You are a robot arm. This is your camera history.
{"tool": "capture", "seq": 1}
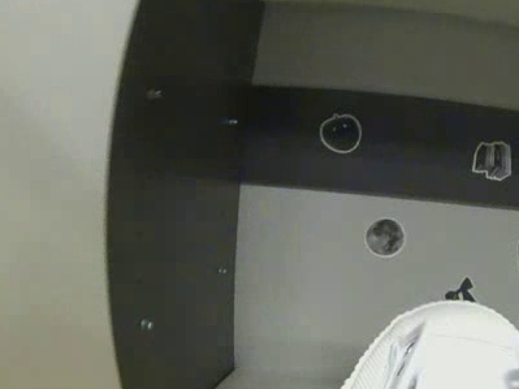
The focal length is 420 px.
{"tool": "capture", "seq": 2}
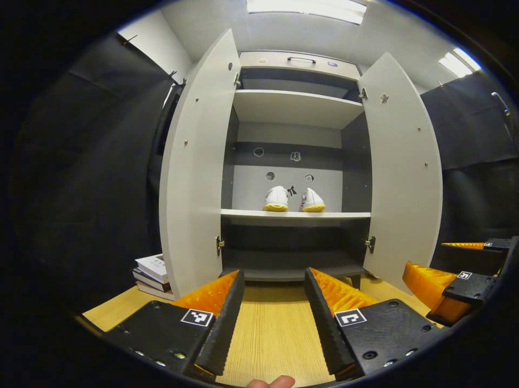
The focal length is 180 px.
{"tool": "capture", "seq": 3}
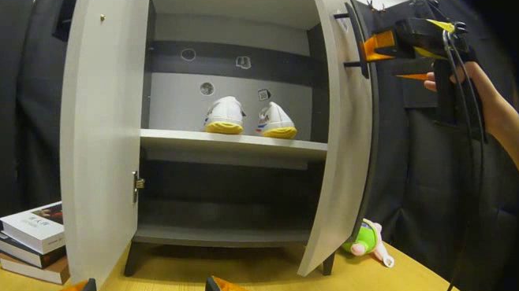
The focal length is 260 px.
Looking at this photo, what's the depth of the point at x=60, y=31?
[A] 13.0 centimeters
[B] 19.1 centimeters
B

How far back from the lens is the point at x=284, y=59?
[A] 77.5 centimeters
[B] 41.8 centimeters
A

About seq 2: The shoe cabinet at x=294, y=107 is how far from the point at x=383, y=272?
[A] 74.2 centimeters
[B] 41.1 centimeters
A

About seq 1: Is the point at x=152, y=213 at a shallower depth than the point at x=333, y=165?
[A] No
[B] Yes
B

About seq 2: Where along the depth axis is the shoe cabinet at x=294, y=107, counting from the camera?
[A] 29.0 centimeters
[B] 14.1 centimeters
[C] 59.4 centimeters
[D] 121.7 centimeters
C

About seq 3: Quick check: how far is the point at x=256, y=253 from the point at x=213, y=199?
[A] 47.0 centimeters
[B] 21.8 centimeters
B

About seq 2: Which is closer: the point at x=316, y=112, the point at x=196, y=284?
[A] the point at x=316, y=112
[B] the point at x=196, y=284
B

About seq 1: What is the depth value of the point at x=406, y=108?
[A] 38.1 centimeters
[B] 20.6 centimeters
A

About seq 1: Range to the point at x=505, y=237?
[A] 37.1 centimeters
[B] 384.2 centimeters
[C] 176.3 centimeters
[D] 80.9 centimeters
A

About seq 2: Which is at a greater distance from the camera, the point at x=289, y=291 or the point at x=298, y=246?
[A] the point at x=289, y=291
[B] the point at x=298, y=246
B

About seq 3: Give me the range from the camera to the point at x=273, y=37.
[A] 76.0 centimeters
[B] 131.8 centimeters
A

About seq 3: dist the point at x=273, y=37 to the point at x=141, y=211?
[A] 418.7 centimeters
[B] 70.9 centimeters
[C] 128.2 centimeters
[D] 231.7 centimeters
B

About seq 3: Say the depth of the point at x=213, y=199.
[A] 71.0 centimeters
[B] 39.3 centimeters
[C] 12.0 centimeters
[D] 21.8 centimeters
A

